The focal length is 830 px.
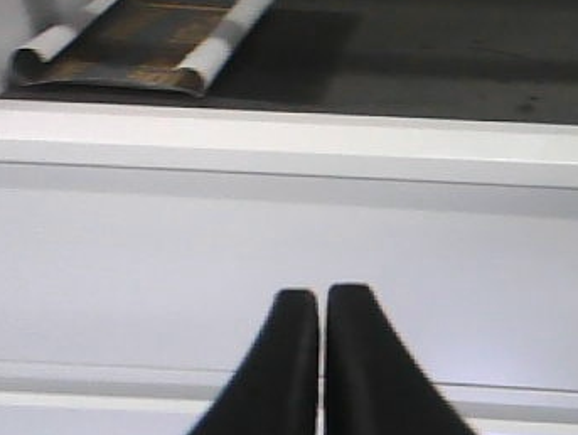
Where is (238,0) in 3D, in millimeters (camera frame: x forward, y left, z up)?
(861, 54, 229)

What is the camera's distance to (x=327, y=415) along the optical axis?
0.10 meters

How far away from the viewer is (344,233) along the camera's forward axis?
623 millimetres

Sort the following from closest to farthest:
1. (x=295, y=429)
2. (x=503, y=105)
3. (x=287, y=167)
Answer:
(x=295, y=429) < (x=287, y=167) < (x=503, y=105)

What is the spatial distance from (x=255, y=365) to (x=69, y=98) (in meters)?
0.62

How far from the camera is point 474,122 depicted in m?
0.62

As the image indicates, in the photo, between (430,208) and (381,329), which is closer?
(381,329)

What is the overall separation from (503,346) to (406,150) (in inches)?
7.51

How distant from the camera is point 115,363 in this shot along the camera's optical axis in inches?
26.84

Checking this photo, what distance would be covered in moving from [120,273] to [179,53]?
0.22 m

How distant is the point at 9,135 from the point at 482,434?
440 mm

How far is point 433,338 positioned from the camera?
665 mm

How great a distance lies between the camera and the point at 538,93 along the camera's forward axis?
28.54 inches

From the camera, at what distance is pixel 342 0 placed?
3.387 feet

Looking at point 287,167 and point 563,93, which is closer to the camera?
point 287,167

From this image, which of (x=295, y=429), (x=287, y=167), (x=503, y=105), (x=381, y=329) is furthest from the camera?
(x=503, y=105)

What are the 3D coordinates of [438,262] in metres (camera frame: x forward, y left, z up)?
(0.635, -0.114, -0.034)

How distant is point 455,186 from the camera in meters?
0.61

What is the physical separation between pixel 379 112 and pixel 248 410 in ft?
1.99

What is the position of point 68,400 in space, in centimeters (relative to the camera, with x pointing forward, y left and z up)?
(69.5, 17.7, -14.5)

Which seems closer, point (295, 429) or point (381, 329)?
point (295, 429)

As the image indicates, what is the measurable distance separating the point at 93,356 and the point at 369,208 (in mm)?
251

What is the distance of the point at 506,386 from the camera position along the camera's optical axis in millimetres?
682
